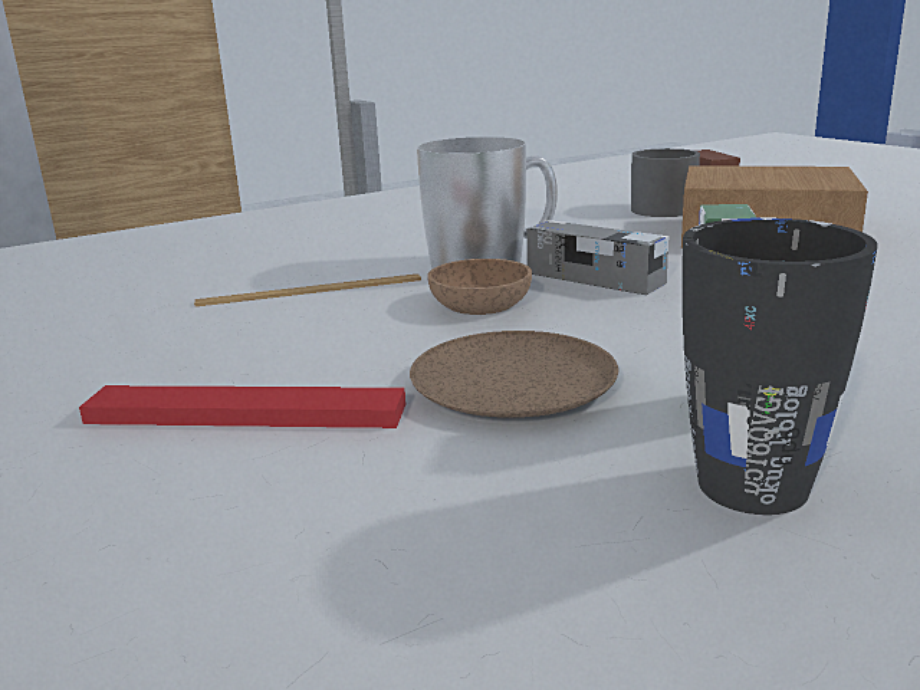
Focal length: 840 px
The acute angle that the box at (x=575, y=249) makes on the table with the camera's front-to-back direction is 50 deg.
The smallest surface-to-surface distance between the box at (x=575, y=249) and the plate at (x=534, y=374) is 13.4cm.
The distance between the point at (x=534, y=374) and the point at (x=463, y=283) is 18.8cm.
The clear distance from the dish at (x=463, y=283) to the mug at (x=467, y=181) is 2.1cm.
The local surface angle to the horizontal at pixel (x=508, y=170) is 89 deg.
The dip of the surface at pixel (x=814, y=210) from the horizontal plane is 90 deg.
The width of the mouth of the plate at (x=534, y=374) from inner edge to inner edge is 12.6cm.
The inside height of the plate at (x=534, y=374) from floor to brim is 0.8cm.
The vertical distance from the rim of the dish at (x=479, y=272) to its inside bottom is 1.9cm.
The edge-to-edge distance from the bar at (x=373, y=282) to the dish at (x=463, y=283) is 4.8cm.
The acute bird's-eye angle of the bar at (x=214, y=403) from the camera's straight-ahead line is 83 deg.
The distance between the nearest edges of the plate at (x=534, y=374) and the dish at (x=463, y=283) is 5.3cm.
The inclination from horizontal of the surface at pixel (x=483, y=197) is 88 deg.
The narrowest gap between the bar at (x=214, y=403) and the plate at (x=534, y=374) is 0.6cm.
